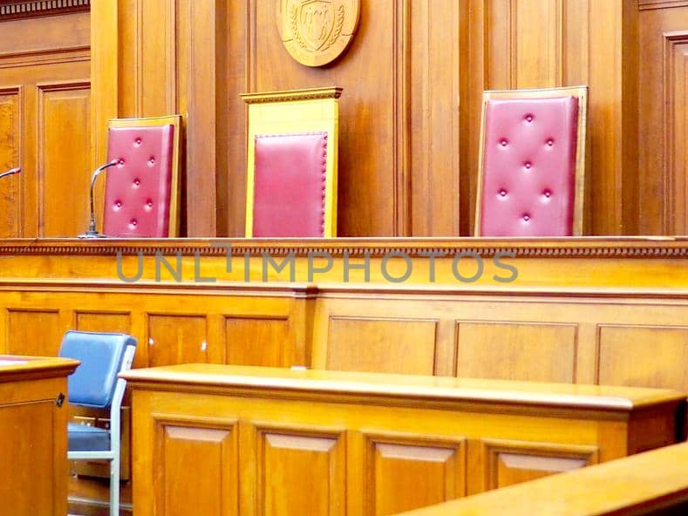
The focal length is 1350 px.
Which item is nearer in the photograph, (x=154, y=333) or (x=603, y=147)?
(x=154, y=333)

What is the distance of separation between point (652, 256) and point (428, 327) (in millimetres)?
686

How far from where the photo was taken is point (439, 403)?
2.88 metres

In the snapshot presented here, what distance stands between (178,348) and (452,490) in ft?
6.74

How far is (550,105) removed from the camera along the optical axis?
570 cm

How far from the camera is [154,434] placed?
3.32 m

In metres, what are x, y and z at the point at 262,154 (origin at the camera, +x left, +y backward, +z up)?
(0.38, -6.39, 0.49)

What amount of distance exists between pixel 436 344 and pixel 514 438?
1.24 metres

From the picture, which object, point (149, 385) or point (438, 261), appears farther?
point (438, 261)

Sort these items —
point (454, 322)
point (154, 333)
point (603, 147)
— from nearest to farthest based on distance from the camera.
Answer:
point (454, 322), point (154, 333), point (603, 147)

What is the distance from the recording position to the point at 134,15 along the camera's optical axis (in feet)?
23.0

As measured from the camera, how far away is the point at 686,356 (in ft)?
11.6

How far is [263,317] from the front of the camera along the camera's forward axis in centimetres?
446

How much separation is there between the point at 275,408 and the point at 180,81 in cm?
399

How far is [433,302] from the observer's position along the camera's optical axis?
159 inches

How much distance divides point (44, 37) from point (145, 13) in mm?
1072

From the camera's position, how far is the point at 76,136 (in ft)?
25.4

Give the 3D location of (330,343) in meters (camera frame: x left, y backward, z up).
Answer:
(0.04, -4.29, -0.27)

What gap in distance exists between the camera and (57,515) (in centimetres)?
394

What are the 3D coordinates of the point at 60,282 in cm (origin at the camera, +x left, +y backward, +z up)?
(107, -505, -9)

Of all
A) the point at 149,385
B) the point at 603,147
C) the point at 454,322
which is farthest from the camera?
the point at 603,147

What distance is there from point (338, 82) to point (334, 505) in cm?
374

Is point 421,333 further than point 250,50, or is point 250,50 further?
point 250,50
